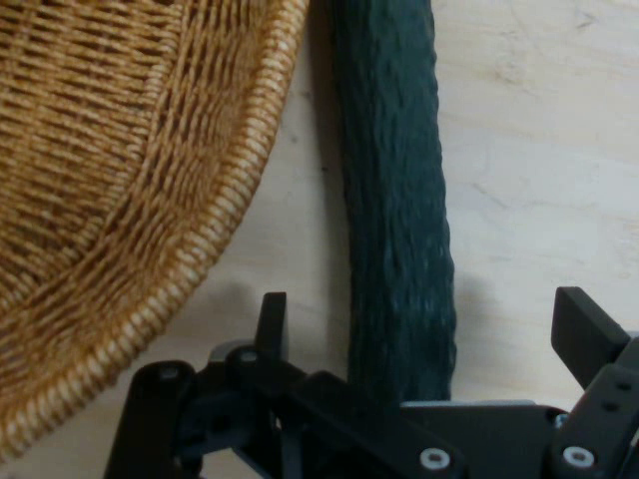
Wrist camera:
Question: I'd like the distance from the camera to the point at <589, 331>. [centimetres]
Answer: 16.2 centimetres

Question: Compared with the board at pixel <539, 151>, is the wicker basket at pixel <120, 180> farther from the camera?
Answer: no

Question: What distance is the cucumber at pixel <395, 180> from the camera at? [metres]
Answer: 0.203 metres

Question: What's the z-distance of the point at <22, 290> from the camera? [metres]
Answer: 0.201 metres

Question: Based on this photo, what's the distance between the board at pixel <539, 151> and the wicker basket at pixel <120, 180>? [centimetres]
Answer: 16.4 centimetres

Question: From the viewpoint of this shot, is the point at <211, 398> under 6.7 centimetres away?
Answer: no

